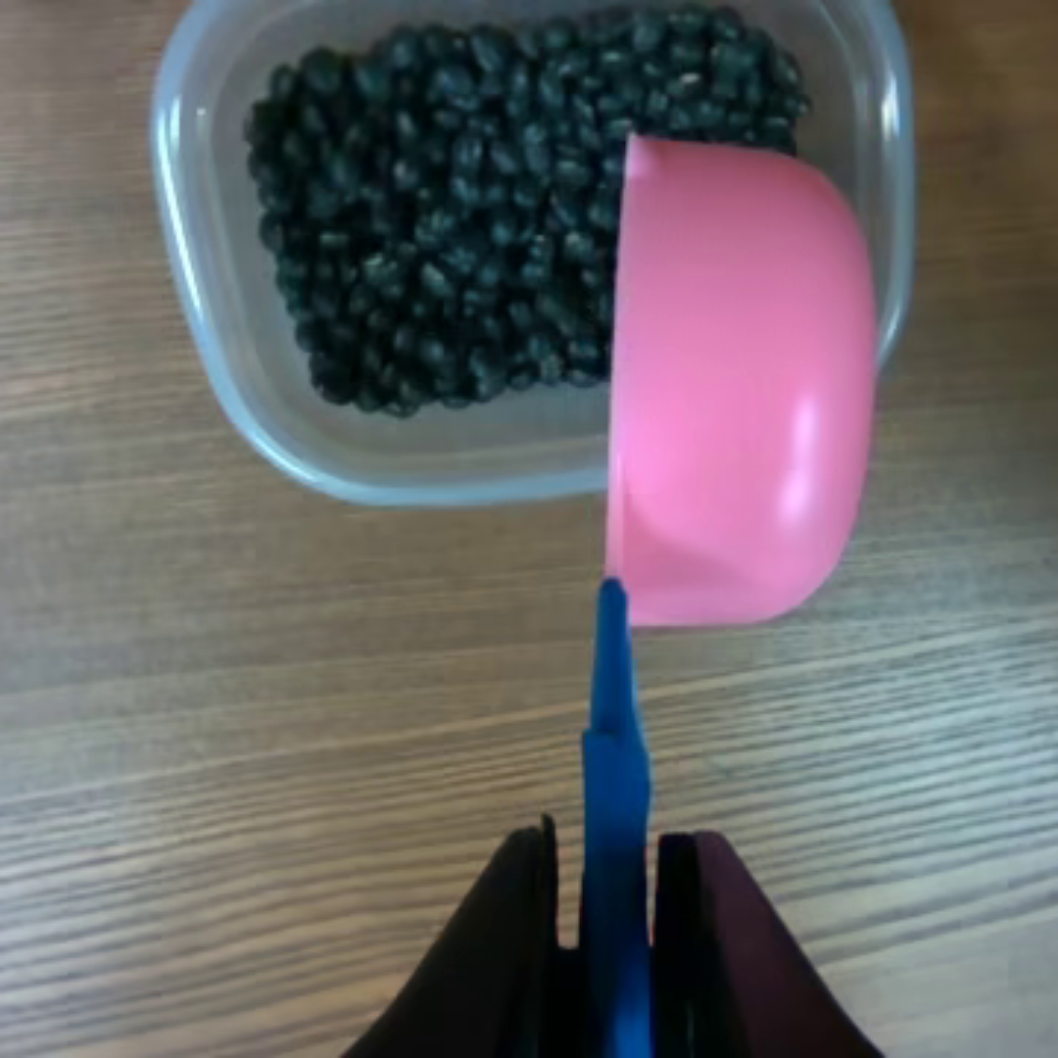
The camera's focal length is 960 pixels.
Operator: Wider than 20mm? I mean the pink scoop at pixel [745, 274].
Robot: Yep.
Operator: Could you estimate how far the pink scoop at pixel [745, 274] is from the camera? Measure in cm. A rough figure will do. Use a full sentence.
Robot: The camera is separated from the pink scoop at pixel [745, 274] by 15cm.
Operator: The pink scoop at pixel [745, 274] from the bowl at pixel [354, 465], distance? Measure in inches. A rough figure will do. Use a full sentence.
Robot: The Euclidean distance from the pink scoop at pixel [745, 274] to the bowl at pixel [354, 465] measures 4in.
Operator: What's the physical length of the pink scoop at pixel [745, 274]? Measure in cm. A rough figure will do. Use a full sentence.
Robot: From one end to the other, the pink scoop at pixel [745, 274] is roughly 8cm.
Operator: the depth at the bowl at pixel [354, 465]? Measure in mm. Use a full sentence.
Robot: The bowl at pixel [354, 465] lies at roughly 215mm from the camera.
